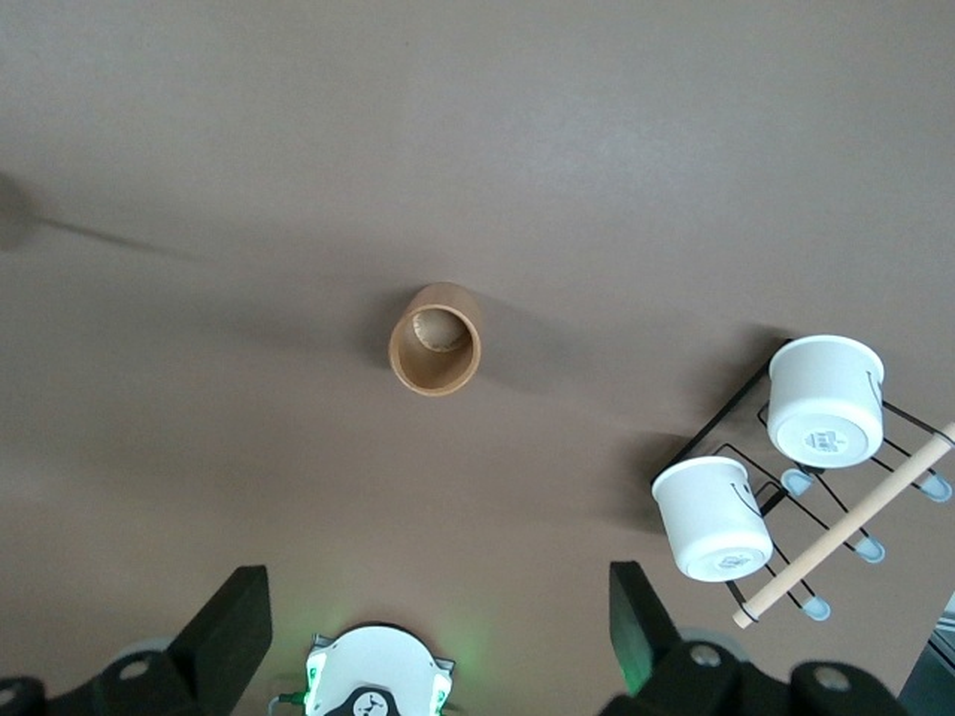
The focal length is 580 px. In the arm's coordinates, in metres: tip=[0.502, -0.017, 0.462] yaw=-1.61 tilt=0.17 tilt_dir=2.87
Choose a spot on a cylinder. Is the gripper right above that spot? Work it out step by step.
Cylinder: pixel (436, 336)
Spot straight below the gripper: (482, 295)
Error right in the picture ≈ -0.047 m
Error up in the picture ≈ -0.035 m
Picture right, in the arm's axes = (cos(yaw), sin(yaw)) = (cos(-1.61), sin(-1.61)) = (-0.039, -0.999)
Picture up, in the arm's axes = (-sin(yaw), cos(yaw)) = (0.999, -0.039)
Move = error right * picture right + error up * picture up = -0.047 * (-0.039, -0.999) + (-0.035) * (0.999, -0.039) = (-0.033, 0.048) m
Goal = tip + move = (0.502, -0.017) + (-0.033, 0.048) = (0.469, 0.031) m
Distance to move = sqrt((-0.033)^2 + 0.048^2) = 0.058 m
Lined up (within 0.02 m)? 0.058 >= 0.02, so no
